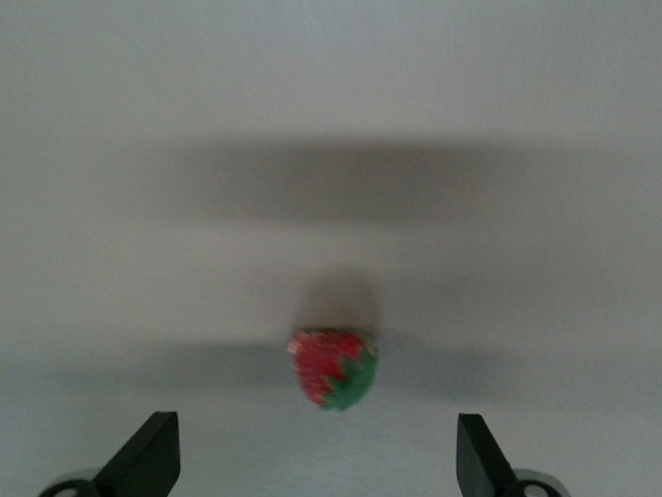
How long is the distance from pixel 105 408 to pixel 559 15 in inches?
9.33

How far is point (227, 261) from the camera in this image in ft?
0.601

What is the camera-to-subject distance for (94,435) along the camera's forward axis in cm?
22.1

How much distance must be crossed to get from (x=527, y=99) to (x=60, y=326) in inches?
7.94

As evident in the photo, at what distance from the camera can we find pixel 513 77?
151 millimetres

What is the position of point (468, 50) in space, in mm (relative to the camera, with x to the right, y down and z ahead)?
(44, -64, 149)

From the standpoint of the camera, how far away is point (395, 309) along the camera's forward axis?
0.186 meters

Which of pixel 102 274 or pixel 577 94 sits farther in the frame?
pixel 102 274

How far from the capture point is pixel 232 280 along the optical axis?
0.610 feet

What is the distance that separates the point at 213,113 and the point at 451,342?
4.97 inches

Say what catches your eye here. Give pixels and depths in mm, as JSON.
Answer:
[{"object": "small red strawberry", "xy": [334, 371], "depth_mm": 171}]

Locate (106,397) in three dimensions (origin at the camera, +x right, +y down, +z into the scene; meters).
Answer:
(-0.100, 0.066, 0.212)

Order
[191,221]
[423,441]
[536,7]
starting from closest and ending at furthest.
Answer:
[536,7] → [191,221] → [423,441]

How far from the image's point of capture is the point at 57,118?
16.6cm

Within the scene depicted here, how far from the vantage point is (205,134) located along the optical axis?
16.5cm

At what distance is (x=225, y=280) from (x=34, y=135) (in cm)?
8.4

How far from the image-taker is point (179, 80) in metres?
0.159

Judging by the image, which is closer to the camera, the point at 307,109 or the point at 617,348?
the point at 307,109
